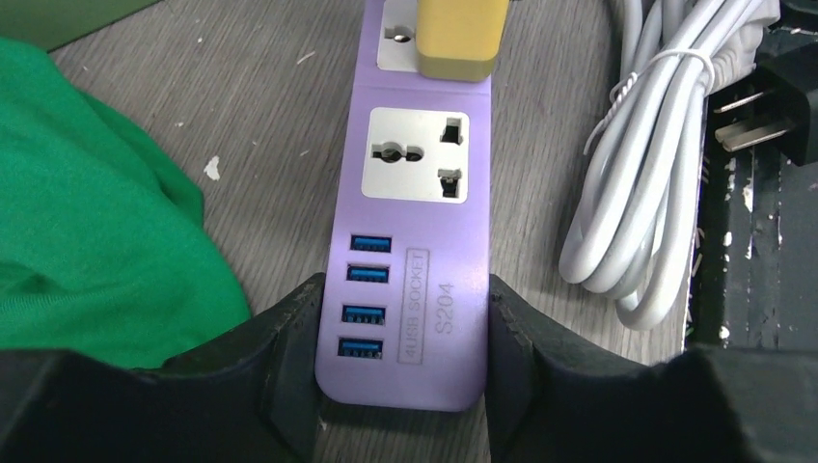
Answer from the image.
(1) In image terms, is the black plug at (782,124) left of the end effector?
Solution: no
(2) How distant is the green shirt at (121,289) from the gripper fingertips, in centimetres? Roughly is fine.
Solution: approximately 9 cm
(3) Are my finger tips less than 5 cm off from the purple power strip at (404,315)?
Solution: yes
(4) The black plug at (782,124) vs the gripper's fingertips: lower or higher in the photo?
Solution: higher
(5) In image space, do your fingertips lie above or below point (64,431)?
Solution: above
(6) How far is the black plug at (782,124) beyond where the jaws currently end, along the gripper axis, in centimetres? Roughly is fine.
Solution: approximately 4 cm
